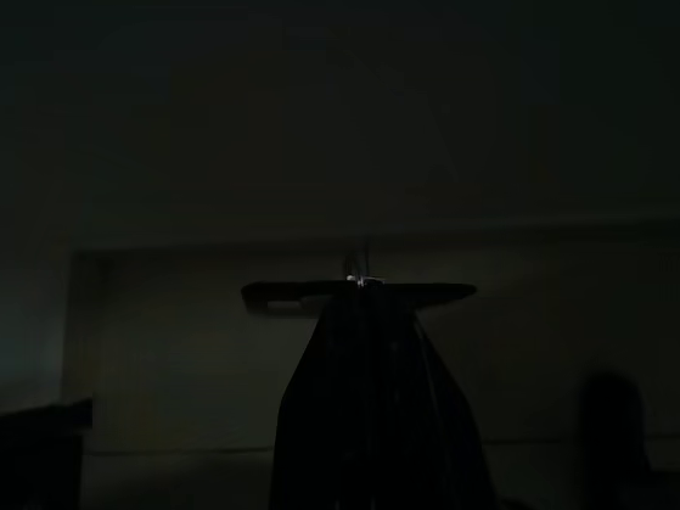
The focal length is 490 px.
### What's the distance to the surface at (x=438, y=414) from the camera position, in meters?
Roughly 0.07 meters.

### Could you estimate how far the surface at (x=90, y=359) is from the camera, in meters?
Close to 0.68 meters.

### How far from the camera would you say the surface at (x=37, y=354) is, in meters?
About 0.58 meters from the camera.

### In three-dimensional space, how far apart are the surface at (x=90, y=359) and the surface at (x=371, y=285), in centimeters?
Just about 69 centimeters.

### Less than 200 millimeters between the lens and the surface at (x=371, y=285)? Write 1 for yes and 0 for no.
1

